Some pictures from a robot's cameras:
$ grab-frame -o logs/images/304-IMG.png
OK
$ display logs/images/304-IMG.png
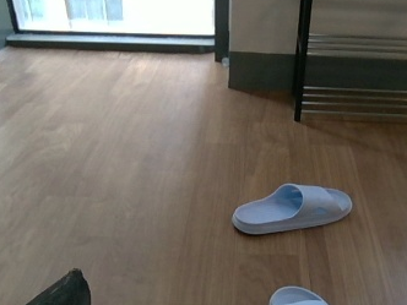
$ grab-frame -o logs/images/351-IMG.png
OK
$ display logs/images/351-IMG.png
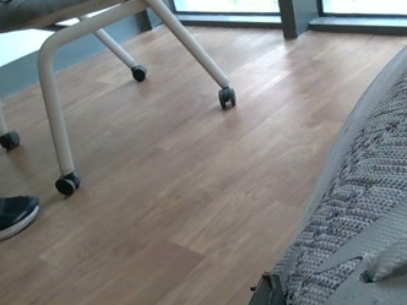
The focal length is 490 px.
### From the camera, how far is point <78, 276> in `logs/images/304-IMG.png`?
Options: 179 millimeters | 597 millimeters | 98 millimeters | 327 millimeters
98 millimeters

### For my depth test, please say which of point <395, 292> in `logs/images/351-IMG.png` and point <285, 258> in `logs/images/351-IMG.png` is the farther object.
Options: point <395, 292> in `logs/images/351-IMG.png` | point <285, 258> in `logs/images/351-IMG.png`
point <285, 258> in `logs/images/351-IMG.png`

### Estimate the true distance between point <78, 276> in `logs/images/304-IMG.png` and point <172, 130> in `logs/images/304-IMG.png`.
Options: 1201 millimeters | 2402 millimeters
1201 millimeters

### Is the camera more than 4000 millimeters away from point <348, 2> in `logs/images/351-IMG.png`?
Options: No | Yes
No

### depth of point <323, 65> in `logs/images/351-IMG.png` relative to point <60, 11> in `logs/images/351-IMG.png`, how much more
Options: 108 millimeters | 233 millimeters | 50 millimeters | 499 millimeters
499 millimeters

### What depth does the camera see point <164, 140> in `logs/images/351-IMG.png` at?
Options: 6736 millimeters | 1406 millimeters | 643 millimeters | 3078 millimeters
1406 millimeters

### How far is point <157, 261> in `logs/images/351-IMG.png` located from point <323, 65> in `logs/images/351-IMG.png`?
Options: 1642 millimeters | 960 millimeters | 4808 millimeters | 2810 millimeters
960 millimeters

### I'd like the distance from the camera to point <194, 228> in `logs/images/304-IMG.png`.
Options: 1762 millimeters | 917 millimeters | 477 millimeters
917 millimeters

